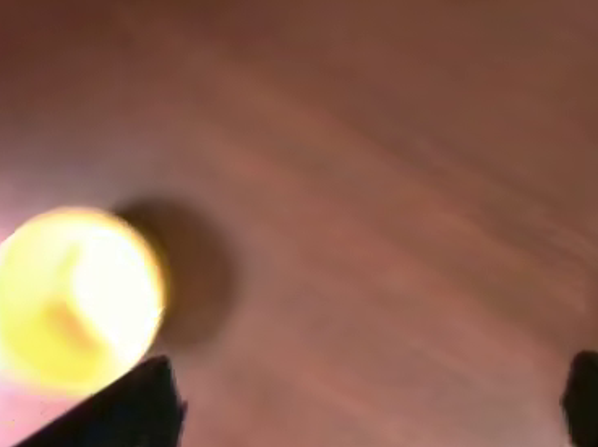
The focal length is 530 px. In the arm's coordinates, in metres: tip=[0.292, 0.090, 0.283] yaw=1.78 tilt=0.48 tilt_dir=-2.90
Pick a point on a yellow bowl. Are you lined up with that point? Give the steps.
Yellow bowl: at (76, 266)
Spot straight below the gripper: (383, 248)
Gap right in the picture: about -0.232 m
Gap up in the picture: about -0.015 m
Picture right, in the arm's axes = (cos(yaw), sin(yaw)) = (cos(1.78), sin(1.78)) = (-0.208, 0.978)
Picture up, in the arm's axes = (-sin(yaw), cos(yaw)) = (-0.978, -0.208)
Move = gap right * picture right + gap up * picture up = -0.232 * (-0.208, 0.978) + (-0.015) * (-0.978, -0.208) = (0.063, -0.224) m
New position = tip + move = (0.292, 0.090) + (0.063, -0.224) = (0.355, -0.134) m
Distance to move = sqrt(0.063^2 + (-0.224)^2) = 0.233 m
Lined up (within 0.02 m)? 0.233 >= 0.02, so no
